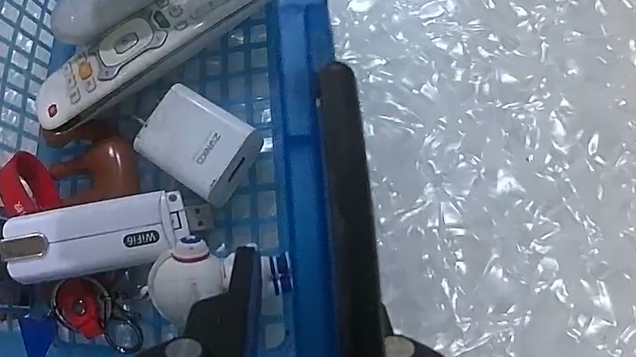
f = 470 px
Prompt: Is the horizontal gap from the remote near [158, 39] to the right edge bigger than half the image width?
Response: yes

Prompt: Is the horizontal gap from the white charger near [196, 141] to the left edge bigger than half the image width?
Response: no

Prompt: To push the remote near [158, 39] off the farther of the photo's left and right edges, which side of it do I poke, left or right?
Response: left

